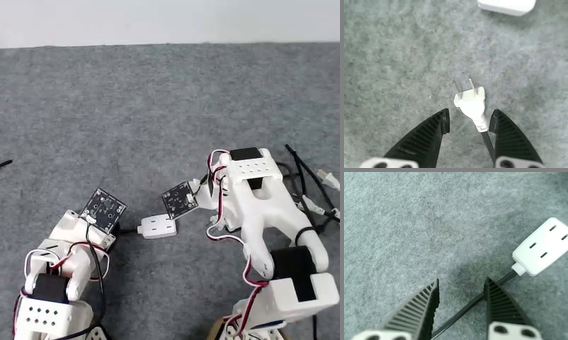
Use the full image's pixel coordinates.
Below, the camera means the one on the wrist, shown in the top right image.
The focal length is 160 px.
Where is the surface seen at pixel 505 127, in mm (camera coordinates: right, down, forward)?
(30, 28, 102)

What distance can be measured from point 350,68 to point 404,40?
5.8 centimetres

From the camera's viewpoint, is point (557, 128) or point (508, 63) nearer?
point (508, 63)

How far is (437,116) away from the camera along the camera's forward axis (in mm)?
115

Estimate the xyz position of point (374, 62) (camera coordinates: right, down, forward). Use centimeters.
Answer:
(-6.9, -1.8, 13.0)

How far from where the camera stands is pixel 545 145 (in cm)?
15.2

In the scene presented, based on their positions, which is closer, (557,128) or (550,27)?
(550,27)

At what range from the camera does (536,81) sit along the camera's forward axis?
0.123m

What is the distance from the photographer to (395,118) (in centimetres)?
15.5

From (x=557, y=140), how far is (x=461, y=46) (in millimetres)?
125

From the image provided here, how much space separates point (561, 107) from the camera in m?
0.131

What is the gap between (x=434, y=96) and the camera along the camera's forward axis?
140mm

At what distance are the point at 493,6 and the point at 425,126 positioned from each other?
84mm

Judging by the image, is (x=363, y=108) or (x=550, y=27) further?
(x=363, y=108)

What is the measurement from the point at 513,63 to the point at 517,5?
4.4 cm

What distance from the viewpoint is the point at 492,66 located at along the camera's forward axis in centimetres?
12.1

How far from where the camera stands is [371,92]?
14.4cm
